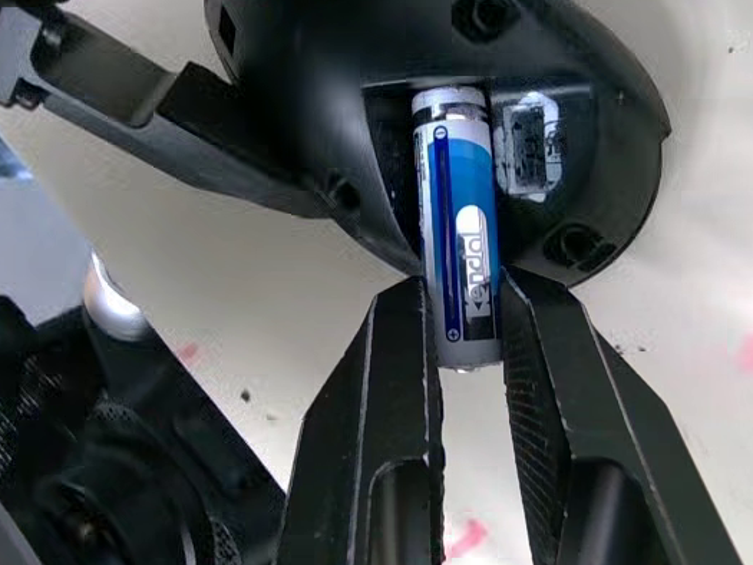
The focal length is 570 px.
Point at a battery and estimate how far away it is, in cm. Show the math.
Pixel: (452, 134)
Edge pixels: (449, 87), (468, 369)
Size in the image = √((468 - 449)² + (369 - 87)²) = 283 px
Real size ≈ 4.8 cm
Distance from the camera = focal length × real size / size in the image = 570 × 4.8 / 283 = 9.7 cm
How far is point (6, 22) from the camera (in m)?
0.090
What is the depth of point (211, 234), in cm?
16.8
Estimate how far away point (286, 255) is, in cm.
15.7
